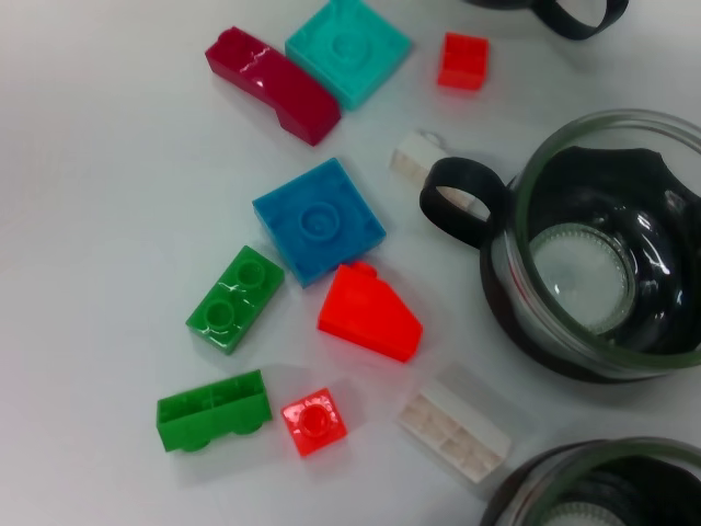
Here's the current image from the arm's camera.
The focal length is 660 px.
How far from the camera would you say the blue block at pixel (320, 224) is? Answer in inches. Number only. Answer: 8.5
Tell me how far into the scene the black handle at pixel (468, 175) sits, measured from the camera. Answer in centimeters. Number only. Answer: 19.6
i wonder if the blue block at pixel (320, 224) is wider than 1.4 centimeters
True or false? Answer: true
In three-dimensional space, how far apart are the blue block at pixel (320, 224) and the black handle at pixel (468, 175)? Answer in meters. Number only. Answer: 0.051
